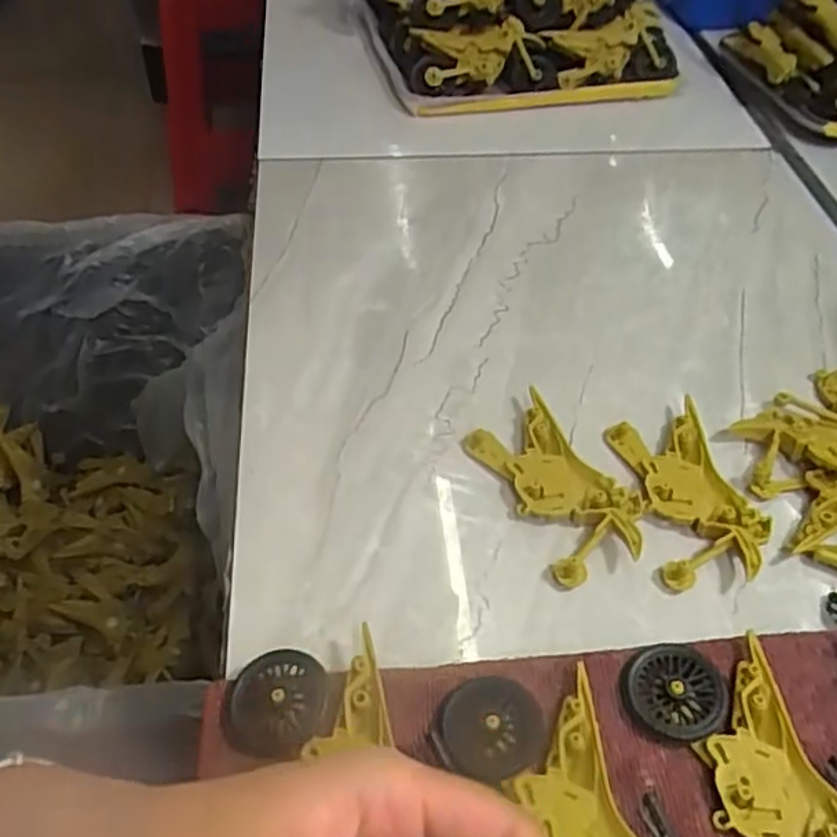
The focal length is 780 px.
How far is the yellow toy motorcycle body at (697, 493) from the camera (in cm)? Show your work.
Edges: (685, 397), (756, 575)
Actual size ≈ 9.1 cm
Apparent size = sqrt((756 - 685)^2 + (575 - 397)^2) = 192 px
Depth = focal length * actual size / apparent size = 780 * 9.1 / 192 = 37.0 cm
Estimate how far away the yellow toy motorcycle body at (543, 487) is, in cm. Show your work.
Edges: (529, 391), (640, 554)
Actual size ≈ 9.4 cm
Apparent size = sqrt((640 - 529)^2 + (554 - 391)^2) = 197 px
Depth = focal length * actual size / apparent size = 780 * 9.4 / 197 = 37.2 cm
